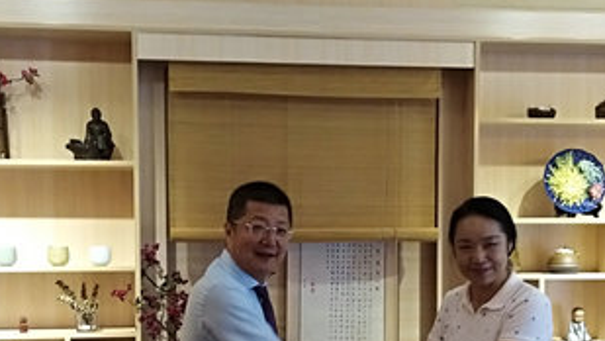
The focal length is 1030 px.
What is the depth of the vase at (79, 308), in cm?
382.3
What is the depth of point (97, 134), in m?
3.857
